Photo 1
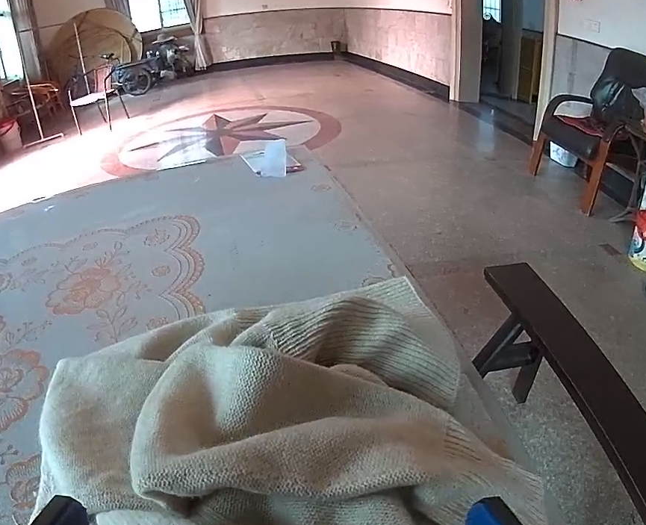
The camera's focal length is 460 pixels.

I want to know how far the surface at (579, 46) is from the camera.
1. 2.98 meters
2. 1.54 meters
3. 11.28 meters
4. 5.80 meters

1

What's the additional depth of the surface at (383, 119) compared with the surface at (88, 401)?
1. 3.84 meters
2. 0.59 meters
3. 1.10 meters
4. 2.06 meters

1

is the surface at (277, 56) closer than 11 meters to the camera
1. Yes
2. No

1

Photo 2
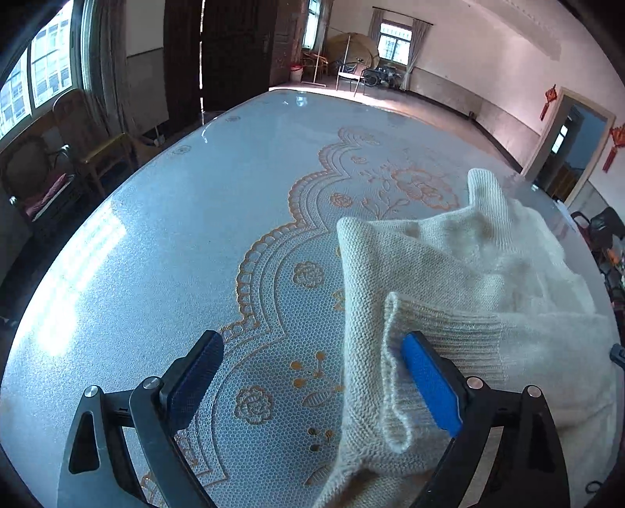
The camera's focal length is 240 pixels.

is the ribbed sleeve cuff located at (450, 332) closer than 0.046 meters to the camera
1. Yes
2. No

2

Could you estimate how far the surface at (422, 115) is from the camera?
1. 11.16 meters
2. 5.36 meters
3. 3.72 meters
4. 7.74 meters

3

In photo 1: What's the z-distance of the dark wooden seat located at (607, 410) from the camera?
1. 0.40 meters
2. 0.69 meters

2

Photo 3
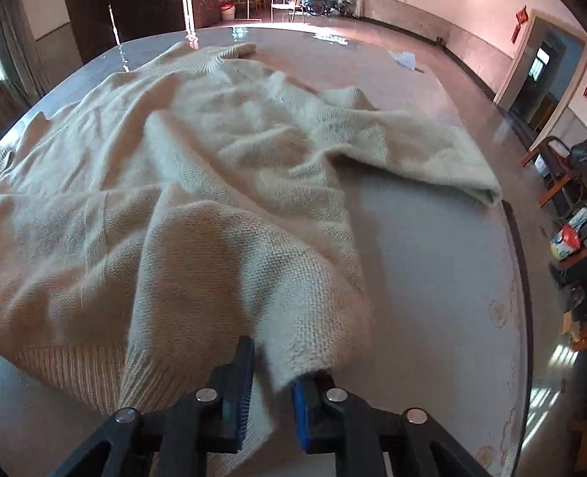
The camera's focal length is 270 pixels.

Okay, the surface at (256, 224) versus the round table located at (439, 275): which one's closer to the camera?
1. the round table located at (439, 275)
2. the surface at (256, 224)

2

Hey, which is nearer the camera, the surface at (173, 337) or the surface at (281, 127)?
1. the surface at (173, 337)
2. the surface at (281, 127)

1

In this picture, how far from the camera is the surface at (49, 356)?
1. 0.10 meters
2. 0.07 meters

1

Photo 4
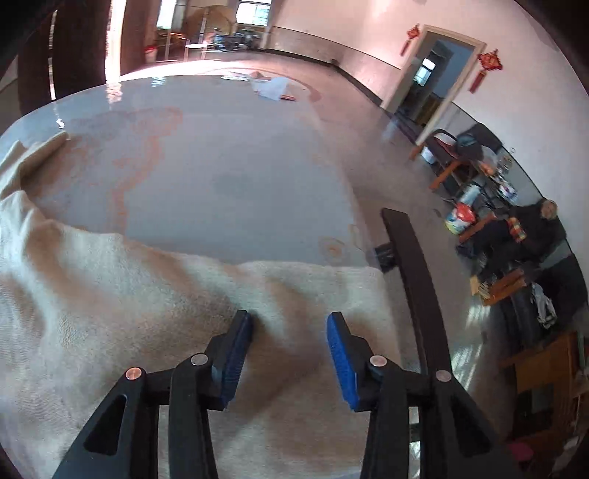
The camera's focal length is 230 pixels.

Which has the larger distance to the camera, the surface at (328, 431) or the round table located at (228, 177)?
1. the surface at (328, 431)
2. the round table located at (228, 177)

2

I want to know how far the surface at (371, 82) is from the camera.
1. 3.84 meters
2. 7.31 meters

1

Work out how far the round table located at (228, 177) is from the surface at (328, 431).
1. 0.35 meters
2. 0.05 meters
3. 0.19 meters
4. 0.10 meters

3

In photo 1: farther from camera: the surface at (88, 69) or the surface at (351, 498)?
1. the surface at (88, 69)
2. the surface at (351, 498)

1

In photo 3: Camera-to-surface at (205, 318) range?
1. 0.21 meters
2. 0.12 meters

2

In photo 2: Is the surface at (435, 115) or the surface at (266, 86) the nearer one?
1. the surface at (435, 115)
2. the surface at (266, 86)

2

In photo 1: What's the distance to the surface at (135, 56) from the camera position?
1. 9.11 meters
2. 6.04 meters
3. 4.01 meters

2

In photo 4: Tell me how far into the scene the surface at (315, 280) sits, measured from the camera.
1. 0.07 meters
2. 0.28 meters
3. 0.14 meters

3

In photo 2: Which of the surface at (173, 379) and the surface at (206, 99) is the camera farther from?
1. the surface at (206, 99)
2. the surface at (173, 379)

1

